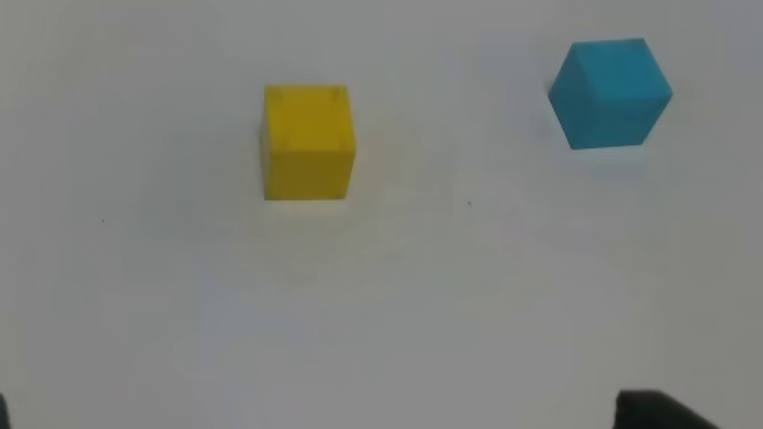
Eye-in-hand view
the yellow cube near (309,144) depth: 0.411 meters
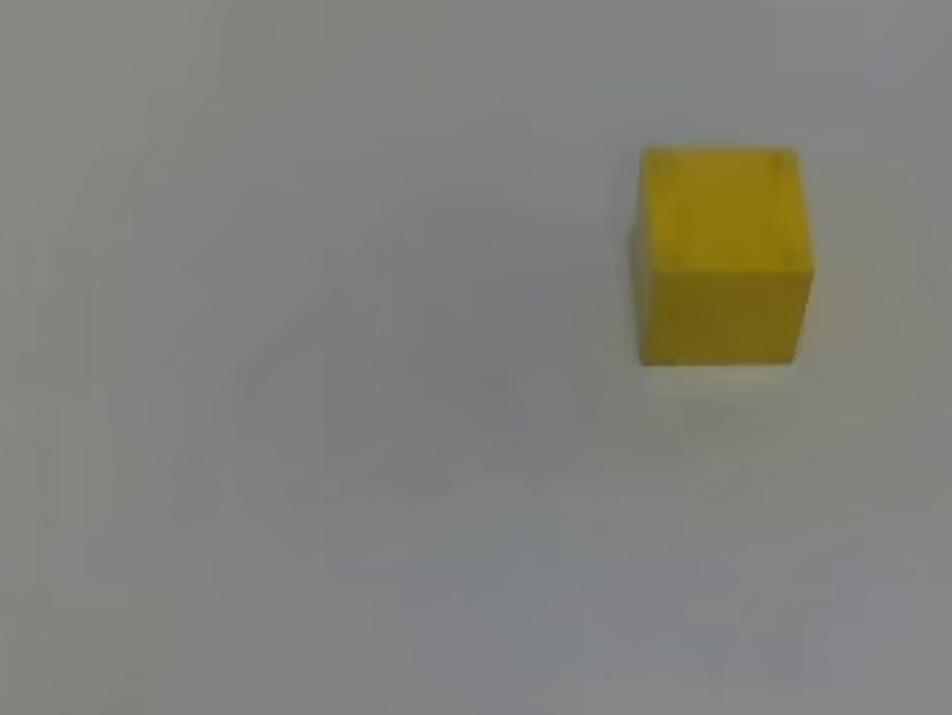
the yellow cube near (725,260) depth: 0.412 meters
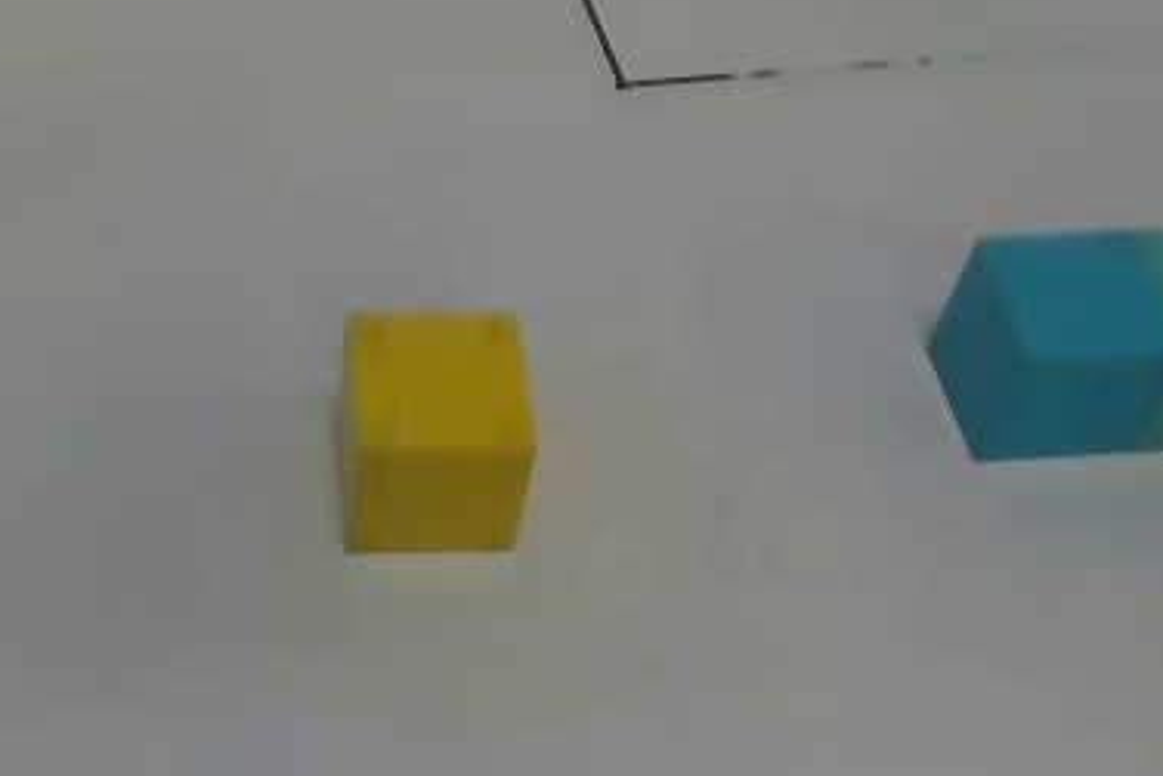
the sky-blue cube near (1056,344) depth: 0.448 meters
